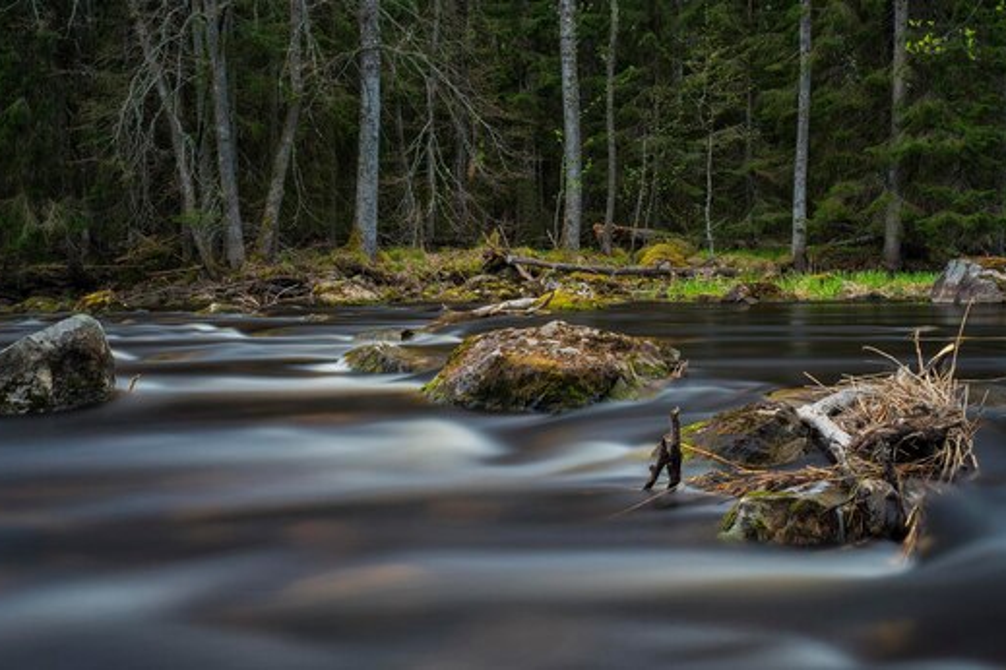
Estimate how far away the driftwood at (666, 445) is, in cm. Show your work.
Edge pixels: (676, 407), (649, 490)
True span: about 32.5 cm
Span in the image = sqrt((676 - 649)^2 + (490 - 407)^2) = 87 px
Focal length: about 960 px
Distance = focal length * true span / span in the image = 960 * 32.5 / 87 = 358.6 cm
